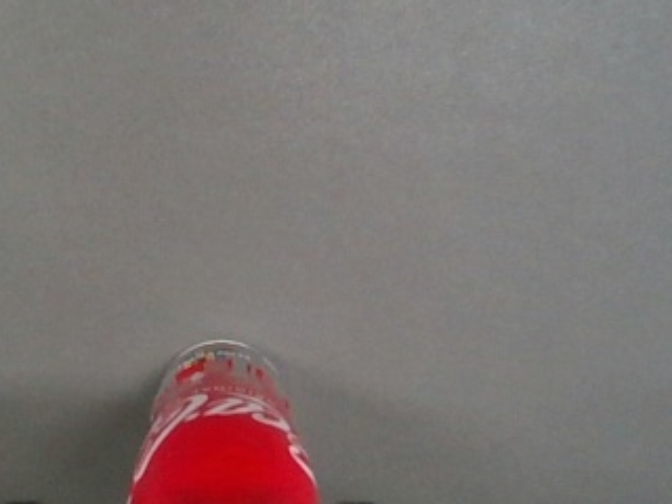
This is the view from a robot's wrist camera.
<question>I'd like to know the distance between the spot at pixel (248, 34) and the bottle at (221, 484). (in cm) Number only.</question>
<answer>18.7</answer>
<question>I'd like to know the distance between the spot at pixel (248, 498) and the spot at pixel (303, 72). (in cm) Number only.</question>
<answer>18.3</answer>
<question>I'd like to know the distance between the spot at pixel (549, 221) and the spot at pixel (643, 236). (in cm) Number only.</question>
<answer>4.0</answer>
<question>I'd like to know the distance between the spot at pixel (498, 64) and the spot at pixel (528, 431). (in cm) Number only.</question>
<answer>14.9</answer>
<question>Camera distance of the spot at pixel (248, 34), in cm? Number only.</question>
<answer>31.2</answer>
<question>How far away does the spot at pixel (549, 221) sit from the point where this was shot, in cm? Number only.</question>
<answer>33.7</answer>
